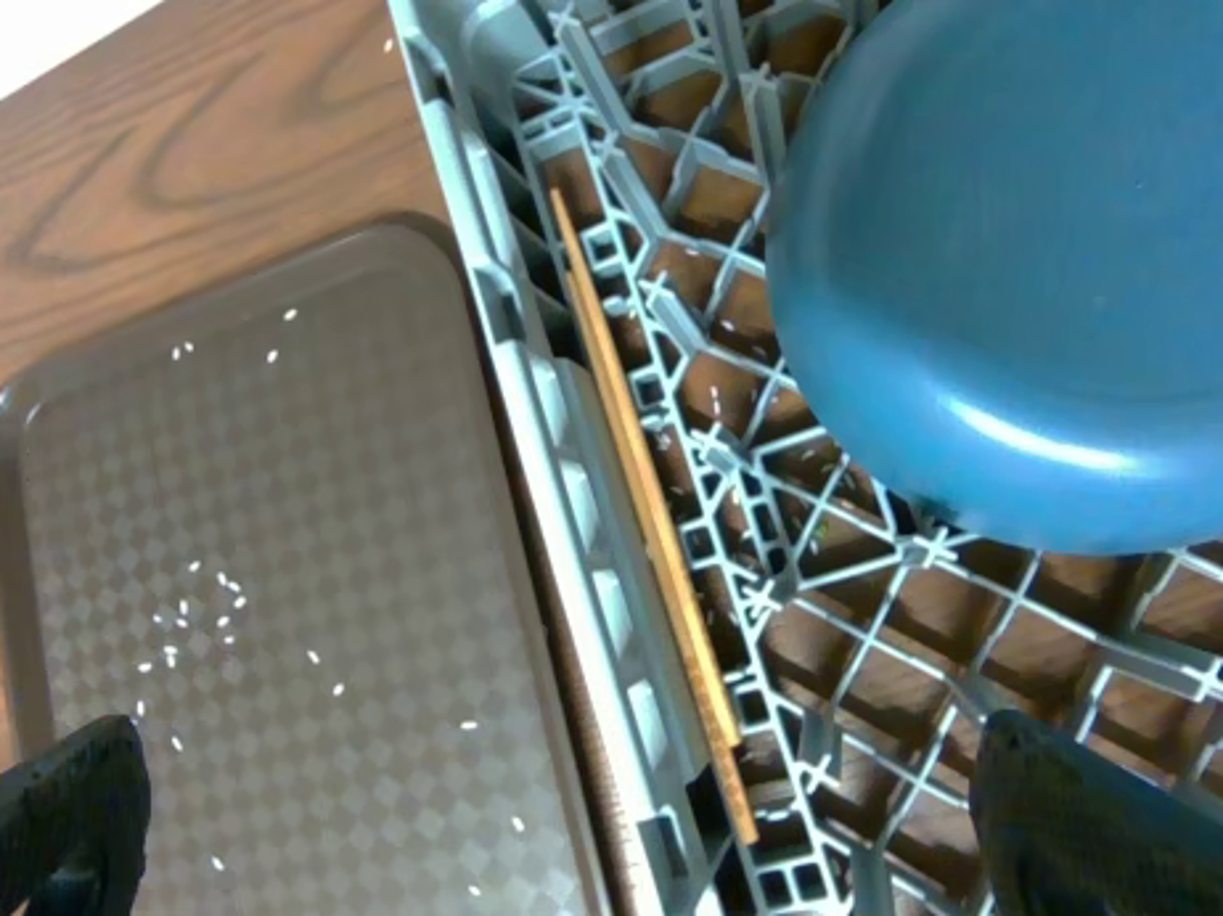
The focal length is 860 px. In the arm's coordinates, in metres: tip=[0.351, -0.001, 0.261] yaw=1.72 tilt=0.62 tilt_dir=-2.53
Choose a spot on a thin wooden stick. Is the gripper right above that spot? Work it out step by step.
Thin wooden stick: at (588, 313)
Where the gripper would land: (772, 634)
Gap right in the picture ≈ -0.069 m
Gap up in the picture ≈ 0.131 m
Picture right, in the arm's axes = (cos(yaw), sin(yaw)) = (cos(1.72), sin(1.72)) = (-0.149, 0.989)
Picture up, in the arm's axes = (-sin(yaw), cos(yaw)) = (-0.989, -0.149)
Move = gap right · picture right + gap up · picture up = -0.069 · (-0.149, 0.989) + 0.131 · (-0.989, -0.149) = (-0.119, -0.088) m
Goal = tip + move = (0.351, -0.001) + (-0.119, -0.088) = (0.232, -0.089) m
Length of the move = √((-0.119)² + (-0.088)²) = 0.148 m
Lined up (within 0.02 m)? 0.148 ≥ 0.02, so no
